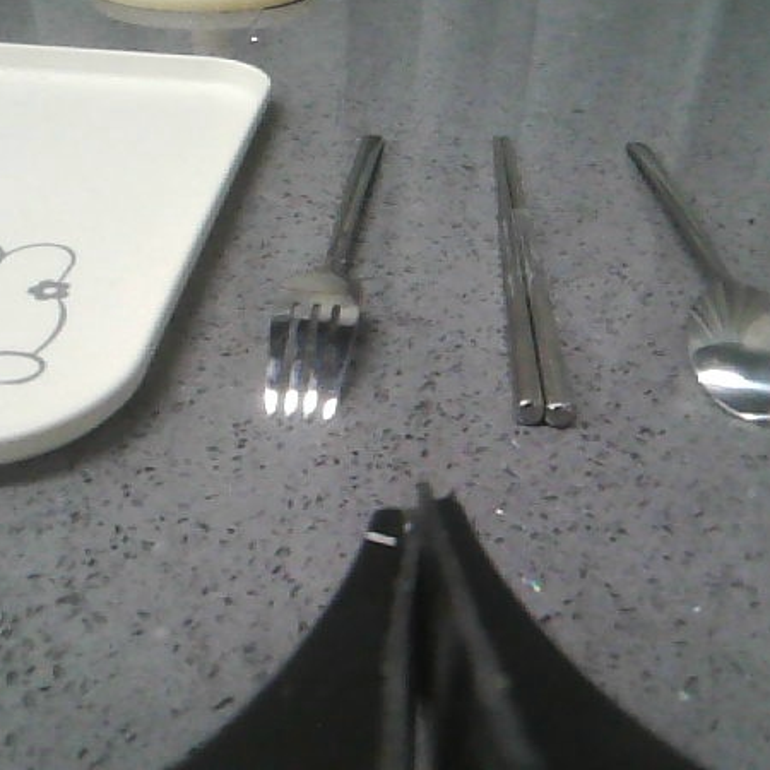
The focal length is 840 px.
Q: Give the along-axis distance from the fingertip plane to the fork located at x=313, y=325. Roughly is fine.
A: 5 inches
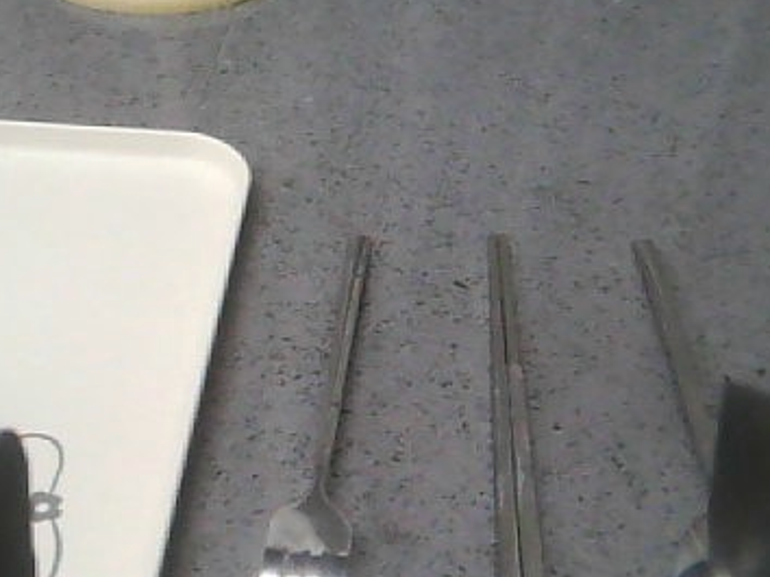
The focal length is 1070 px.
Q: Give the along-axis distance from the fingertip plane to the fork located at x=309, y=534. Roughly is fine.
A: 6 inches
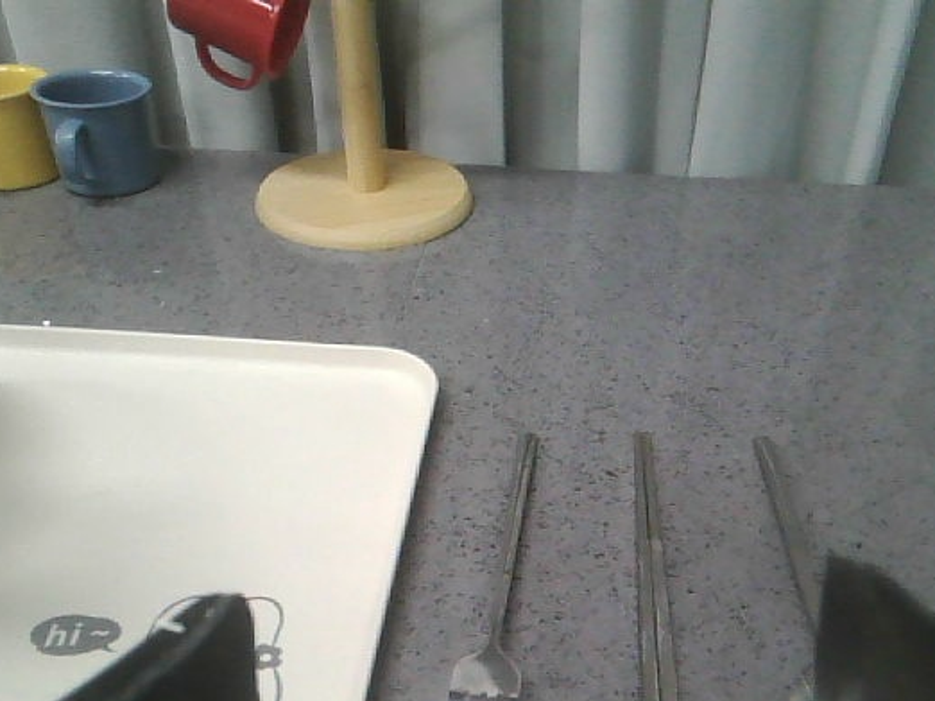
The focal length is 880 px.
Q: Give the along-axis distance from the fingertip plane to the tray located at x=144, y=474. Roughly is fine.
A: 10 inches
